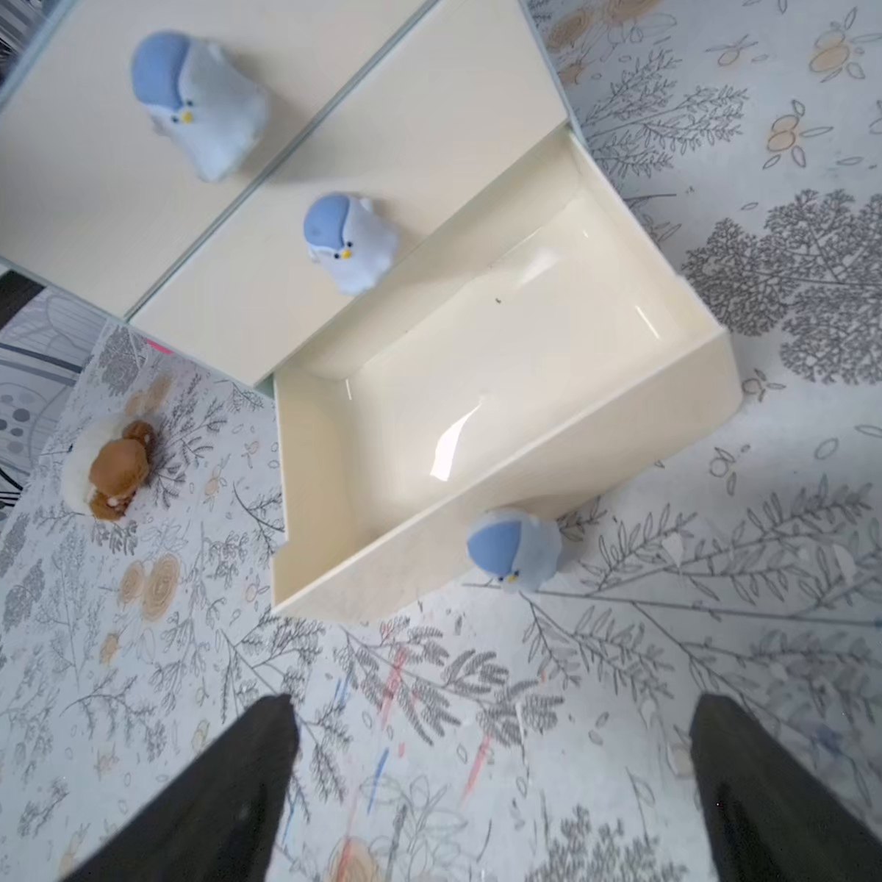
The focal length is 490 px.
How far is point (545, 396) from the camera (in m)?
0.211
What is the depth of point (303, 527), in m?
0.206
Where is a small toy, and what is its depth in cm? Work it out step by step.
Position in the image: (208, 105)
Opposite edges: (160, 133), (230, 64)
Size in pixels = √((230 − 160)² + (133 − 64)²) = 98 px
Real size ≈ 2.5 cm
Distance = focal length × real size ÷ size in pixels = 490 × 2.5 ÷ 98 = 12.5 cm
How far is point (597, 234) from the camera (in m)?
0.223
